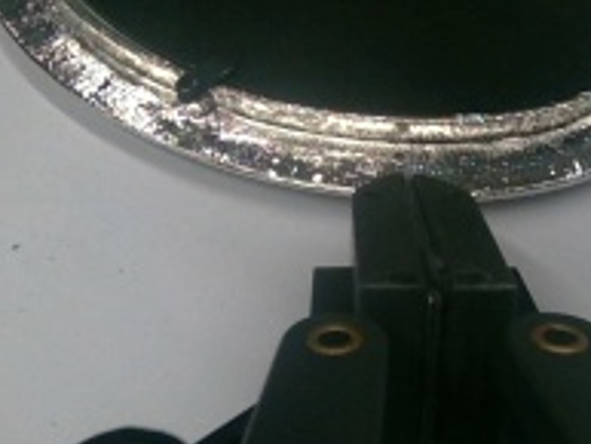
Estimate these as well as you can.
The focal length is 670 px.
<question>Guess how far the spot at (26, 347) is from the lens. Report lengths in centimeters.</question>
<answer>~11.6 centimeters</answer>
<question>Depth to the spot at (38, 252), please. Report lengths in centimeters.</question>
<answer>~12.4 centimeters</answer>
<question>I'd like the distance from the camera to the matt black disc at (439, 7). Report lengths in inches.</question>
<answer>~5.1 inches</answer>
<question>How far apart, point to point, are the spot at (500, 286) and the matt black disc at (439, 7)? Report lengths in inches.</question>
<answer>~3.0 inches</answer>
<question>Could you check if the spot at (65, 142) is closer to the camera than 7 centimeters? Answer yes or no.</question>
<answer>no</answer>
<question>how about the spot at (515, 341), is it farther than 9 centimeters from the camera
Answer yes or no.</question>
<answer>no</answer>
